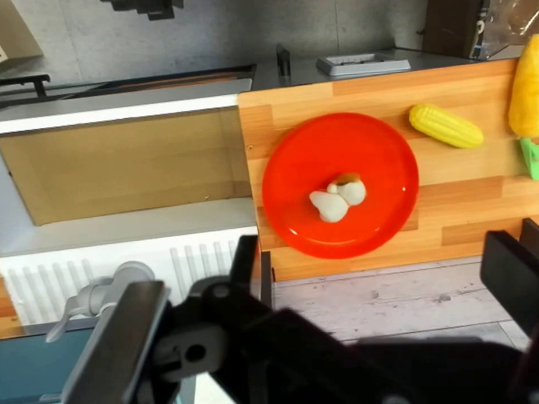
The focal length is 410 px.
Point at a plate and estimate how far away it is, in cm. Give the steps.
Pixel: (341, 143)
Edges: (262, 185), (418, 185)
Apparent size = 418 - 262 = 156 px
True size ≈ 19.0 cm
Distance = focal length · true size / apparent size = 410 · 19.0 / 156 = 49.9 cm
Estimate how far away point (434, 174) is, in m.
0.514
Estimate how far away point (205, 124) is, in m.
0.555
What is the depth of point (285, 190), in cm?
50.8
